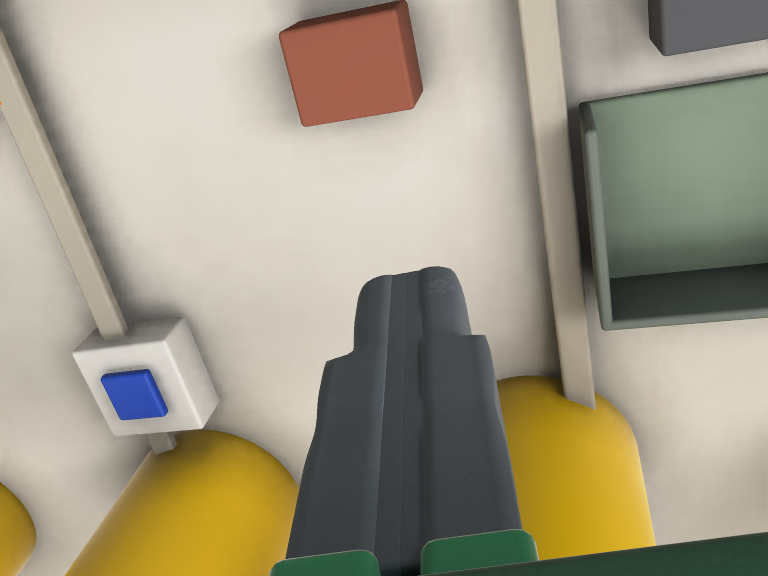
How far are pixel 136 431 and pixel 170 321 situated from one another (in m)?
0.07

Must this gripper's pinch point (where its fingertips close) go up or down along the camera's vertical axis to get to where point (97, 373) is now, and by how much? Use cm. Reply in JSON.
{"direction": "down", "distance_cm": 3.9}

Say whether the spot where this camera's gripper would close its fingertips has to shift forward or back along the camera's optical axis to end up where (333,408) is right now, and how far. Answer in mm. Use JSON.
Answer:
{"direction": "back", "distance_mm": 44}

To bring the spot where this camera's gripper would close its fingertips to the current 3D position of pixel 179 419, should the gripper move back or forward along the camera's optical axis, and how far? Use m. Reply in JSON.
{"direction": "forward", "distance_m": 0.255}

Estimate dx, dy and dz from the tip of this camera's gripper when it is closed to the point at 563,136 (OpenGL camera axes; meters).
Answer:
(0.068, 0.072, -0.150)

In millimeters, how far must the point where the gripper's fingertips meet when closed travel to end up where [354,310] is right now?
232

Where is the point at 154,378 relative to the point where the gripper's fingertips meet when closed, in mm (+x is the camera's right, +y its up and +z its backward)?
(-133, -41, -243)

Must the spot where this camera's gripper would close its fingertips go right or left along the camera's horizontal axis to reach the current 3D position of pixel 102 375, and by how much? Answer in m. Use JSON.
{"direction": "left", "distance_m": 0.164}

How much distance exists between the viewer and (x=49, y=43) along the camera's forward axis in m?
0.34

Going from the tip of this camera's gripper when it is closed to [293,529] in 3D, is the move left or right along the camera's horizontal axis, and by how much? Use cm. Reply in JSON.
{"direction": "left", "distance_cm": 1.9}

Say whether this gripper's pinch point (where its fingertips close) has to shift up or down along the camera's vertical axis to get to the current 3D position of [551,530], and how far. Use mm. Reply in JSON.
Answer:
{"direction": "down", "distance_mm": 88}

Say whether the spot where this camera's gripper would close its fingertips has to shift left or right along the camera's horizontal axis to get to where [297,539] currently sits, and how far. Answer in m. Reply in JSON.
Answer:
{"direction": "left", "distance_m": 0.018}

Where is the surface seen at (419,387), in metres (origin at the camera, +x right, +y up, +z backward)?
(0.005, -0.015, -0.109)

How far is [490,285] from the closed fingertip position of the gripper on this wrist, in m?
0.21

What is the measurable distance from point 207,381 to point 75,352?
0.240ft

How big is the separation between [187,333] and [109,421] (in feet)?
0.24

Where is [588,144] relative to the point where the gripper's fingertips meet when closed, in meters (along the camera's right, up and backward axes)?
(0.070, 0.063, -0.123)

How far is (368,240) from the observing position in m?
0.36

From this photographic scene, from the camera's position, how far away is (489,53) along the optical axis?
310mm

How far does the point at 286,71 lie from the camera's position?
12.97 inches
